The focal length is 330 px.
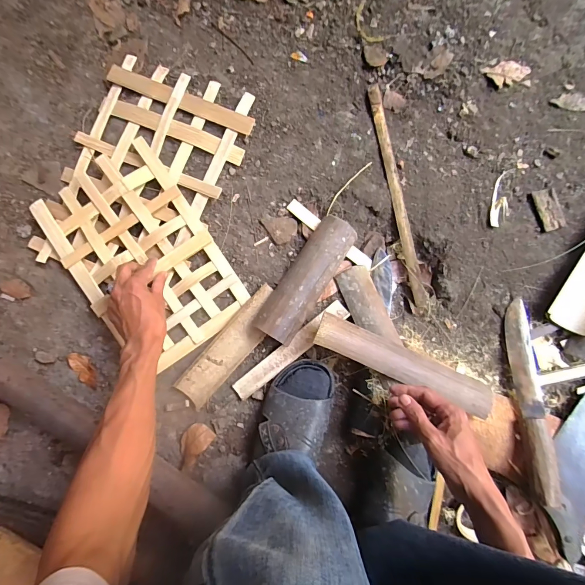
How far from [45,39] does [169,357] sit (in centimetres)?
62.0

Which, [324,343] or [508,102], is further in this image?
[508,102]

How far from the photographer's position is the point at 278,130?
0.58 m

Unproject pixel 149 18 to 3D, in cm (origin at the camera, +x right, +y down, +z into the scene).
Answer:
(-26.4, -50.6, 61.3)

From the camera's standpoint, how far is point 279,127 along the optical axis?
1.916 ft

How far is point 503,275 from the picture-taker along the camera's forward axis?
0.57m

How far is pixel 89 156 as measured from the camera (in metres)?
0.58

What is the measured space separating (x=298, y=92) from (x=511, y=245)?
0.45 meters

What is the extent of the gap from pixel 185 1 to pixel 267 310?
58.5cm

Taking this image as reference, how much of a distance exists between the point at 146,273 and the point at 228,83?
0.37m

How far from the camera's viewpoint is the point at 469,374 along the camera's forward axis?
21.81 inches

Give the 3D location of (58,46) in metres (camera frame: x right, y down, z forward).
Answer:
(-0.426, -0.448, 0.605)

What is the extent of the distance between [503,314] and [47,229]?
2.560 feet

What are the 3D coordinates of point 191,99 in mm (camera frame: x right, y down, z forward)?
(-174, -333, 574)

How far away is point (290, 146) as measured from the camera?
0.58m

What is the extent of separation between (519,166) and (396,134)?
21.7cm

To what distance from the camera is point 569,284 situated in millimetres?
577

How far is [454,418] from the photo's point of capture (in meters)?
0.41

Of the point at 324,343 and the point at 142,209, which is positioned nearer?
the point at 324,343

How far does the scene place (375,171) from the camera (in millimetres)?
585

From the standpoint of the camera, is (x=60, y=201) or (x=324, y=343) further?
(x=60, y=201)
